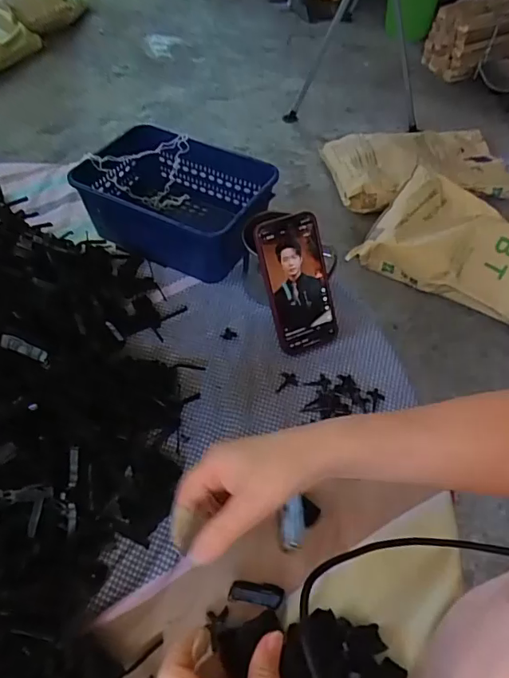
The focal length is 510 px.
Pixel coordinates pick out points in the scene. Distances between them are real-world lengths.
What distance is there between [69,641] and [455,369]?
4.955 feet

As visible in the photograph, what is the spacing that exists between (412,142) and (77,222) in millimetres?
1944

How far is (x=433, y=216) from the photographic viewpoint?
6.069ft

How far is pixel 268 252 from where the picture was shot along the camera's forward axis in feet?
1.95

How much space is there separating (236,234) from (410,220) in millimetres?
1295

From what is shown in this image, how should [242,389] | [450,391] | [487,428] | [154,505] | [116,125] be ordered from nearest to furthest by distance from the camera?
[487,428] < [154,505] < [242,389] < [450,391] < [116,125]

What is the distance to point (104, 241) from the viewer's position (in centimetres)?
76.0

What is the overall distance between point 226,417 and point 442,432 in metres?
0.28

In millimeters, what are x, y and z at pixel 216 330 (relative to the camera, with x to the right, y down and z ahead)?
(-48, -11, 656)

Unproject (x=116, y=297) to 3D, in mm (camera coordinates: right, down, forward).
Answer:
(-181, -54, 671)

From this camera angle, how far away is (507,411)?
0.35 metres

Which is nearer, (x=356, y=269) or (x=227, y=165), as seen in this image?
(x=227, y=165)

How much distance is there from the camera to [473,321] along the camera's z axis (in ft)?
5.73

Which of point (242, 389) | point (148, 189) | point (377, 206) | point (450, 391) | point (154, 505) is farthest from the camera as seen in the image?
point (377, 206)

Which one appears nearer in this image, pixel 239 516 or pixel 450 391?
pixel 239 516

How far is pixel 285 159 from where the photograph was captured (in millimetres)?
2582

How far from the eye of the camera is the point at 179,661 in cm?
29.4

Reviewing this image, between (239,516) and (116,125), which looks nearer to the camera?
(239,516)

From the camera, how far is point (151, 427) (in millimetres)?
561

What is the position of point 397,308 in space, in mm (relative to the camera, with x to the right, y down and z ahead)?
(502, -108, 1798)

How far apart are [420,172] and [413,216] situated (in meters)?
0.19

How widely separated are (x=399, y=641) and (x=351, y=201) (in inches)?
74.22

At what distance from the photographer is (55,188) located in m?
0.84
